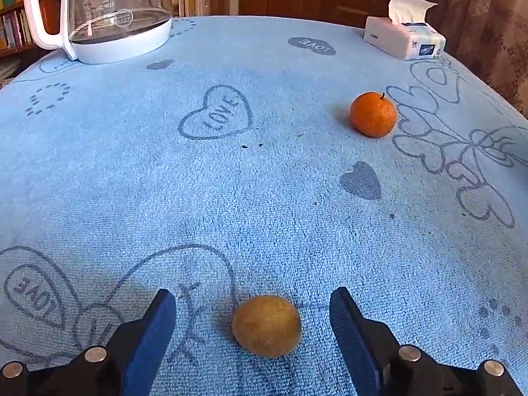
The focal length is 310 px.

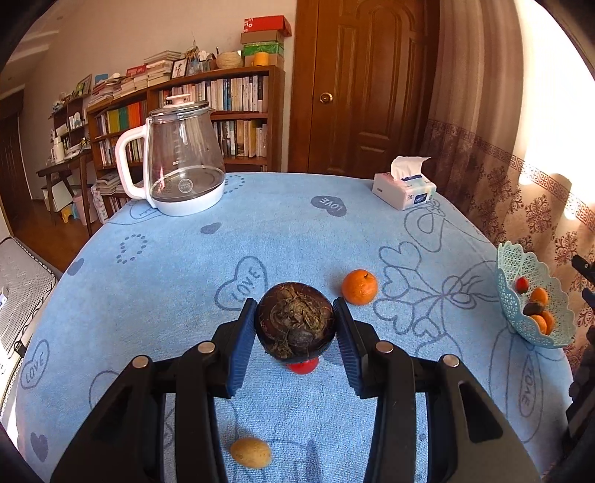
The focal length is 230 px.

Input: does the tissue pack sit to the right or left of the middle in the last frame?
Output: right
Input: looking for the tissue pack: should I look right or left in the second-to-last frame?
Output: right
